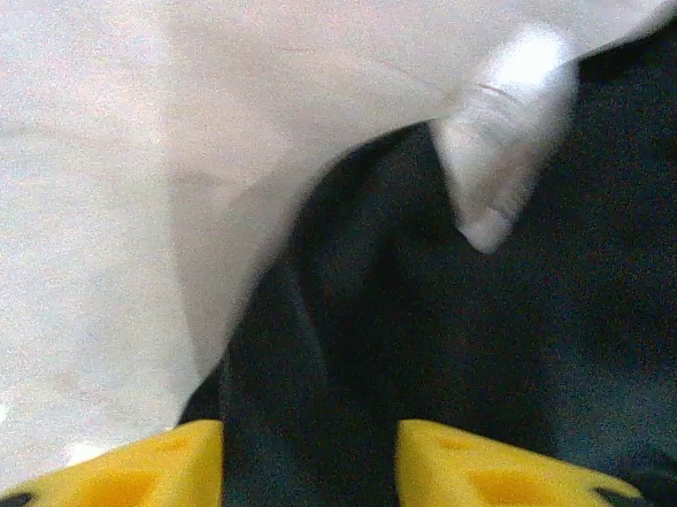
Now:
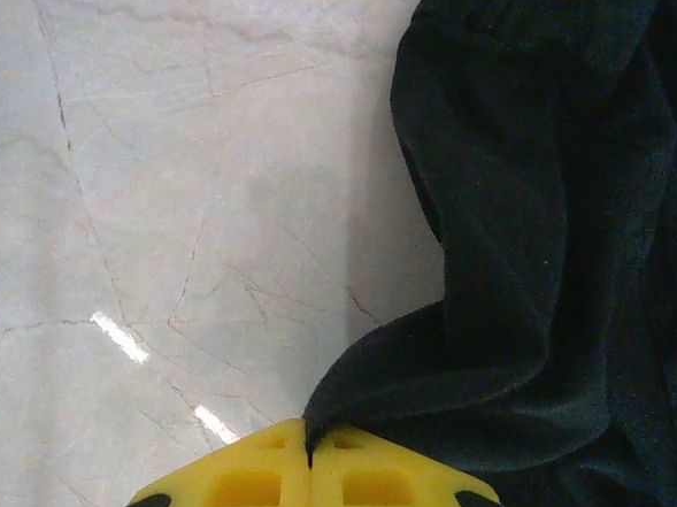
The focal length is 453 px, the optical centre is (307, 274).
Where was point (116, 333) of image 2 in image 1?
out of view
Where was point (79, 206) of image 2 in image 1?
out of view
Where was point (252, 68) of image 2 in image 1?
out of view
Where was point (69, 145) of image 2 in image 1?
out of view
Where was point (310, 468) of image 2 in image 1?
on the gripper
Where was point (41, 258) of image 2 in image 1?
out of view
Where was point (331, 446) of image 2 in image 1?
on the gripper
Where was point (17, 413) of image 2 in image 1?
out of view
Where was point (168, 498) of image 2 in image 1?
on the gripper
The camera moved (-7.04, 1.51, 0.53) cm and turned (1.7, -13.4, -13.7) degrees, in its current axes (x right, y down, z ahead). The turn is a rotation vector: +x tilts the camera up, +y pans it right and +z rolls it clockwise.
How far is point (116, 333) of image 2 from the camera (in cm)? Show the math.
Match in image 1: out of view, so can't triangulate
Depth by eye ≈ 15.7 cm
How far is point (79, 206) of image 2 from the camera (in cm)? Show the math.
Match in image 1: out of view, so can't triangulate
Depth by eye ≈ 14.9 cm
